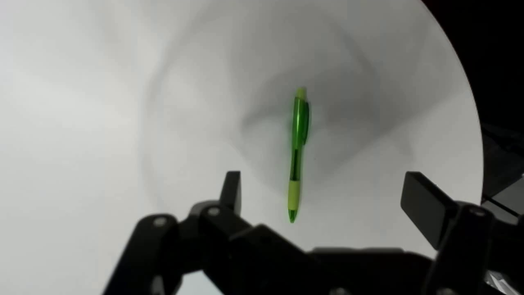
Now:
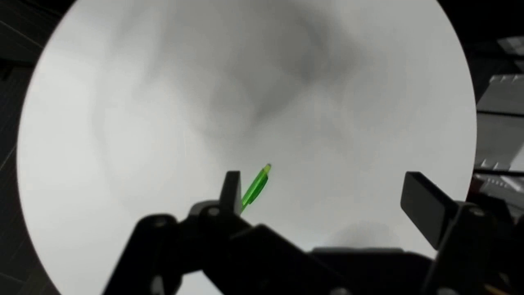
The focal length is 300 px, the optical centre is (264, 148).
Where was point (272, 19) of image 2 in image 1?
[238, 39]
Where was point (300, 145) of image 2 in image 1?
hidden
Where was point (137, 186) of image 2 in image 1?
[8, 183]
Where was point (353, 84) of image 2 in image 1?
[322, 153]
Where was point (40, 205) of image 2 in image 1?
out of view
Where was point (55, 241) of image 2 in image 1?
out of view
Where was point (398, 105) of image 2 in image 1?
[374, 196]
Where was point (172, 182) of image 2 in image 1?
[53, 192]
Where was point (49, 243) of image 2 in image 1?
out of view
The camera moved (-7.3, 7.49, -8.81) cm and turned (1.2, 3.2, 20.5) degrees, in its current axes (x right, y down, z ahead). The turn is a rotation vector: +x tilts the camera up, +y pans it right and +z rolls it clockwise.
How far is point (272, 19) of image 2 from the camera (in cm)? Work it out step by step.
In image 1: (238, 39)
Lens distortion: small
Without the rotation = (238, 39) rotated by (-1.2, -3.2, -20.5) degrees = (186, 64)
Parallax in x = 186 - 272 = -86 px
Pixels from centre = 186 - 264 = -78 px
Depth = (focal length * move right - pixels from centre * move ahead) / parallax = (300 * (-7.3) - (-78) * (-8.81)) / (-86) = (-2190 - 687.18) / (-86) = -2877.18 / (-86) = 33.5 cm
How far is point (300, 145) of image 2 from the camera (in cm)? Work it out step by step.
In image 1: hidden, so can't triangulate
Depth ≈ 38.0 cm
